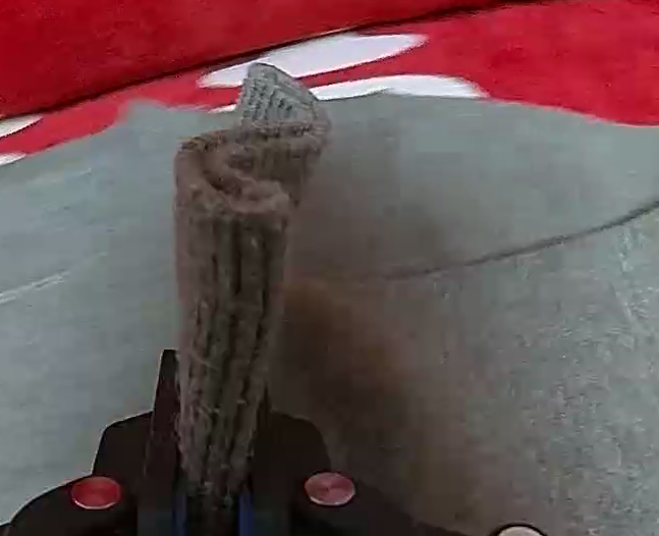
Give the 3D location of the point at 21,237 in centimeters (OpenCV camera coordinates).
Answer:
(-12.0, -1.0, 22.4)

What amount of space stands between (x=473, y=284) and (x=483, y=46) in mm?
139

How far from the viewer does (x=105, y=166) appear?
23.9cm

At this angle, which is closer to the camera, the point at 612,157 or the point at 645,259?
the point at 645,259

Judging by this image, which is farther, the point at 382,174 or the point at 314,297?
the point at 382,174

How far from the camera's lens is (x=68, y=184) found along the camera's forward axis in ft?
0.781

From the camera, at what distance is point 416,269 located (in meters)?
0.185

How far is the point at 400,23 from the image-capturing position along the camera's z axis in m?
0.285

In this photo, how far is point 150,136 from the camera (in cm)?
23.9

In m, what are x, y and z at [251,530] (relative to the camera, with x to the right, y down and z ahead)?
(-0.009, 0.034, 0.076)

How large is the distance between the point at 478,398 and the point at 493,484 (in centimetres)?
2.3

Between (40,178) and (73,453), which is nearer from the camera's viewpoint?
(73,453)

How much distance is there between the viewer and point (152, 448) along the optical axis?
0.285ft

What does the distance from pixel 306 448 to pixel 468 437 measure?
0.070 metres

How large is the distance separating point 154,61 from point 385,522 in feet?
0.781

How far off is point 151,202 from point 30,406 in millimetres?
86

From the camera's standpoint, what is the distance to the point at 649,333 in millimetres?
154

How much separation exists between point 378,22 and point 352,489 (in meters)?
0.244

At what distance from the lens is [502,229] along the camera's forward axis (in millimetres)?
186

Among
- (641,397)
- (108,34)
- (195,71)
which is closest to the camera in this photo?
(641,397)

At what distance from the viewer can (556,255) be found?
0.575ft

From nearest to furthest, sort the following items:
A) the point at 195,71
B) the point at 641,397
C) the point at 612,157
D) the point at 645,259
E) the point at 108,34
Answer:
the point at 641,397
the point at 645,259
the point at 612,157
the point at 108,34
the point at 195,71

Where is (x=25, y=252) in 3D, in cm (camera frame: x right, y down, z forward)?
(-11.5, -0.5, 21.9)
